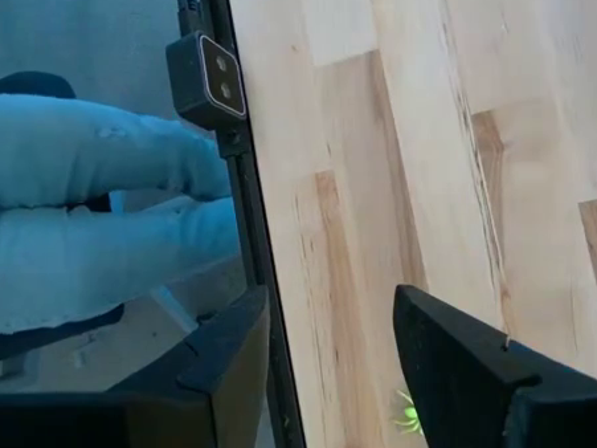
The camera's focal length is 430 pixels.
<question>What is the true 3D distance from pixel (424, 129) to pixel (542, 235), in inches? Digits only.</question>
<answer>3.6</answer>
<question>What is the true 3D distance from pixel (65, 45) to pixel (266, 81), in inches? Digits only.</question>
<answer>57.2</answer>
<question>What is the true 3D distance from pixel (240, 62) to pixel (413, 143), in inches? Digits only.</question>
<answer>5.3</answer>
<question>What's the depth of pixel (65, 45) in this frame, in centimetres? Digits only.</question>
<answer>143.4</answer>
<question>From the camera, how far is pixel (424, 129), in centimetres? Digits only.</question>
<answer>26.5</answer>
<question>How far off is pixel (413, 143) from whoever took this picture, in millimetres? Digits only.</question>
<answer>267</answer>
